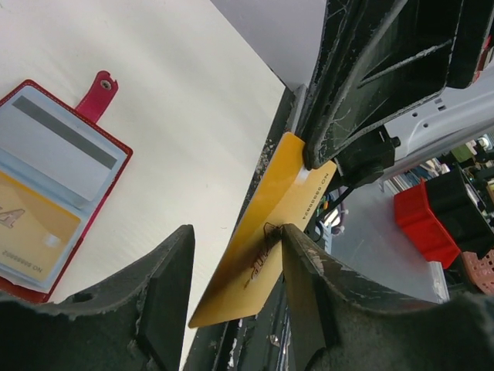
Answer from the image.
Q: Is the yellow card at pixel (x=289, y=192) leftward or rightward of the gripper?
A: Right.
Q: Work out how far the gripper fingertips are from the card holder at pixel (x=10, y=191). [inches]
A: 6.8 in.
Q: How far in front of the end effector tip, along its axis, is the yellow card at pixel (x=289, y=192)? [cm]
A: 0.6 cm.
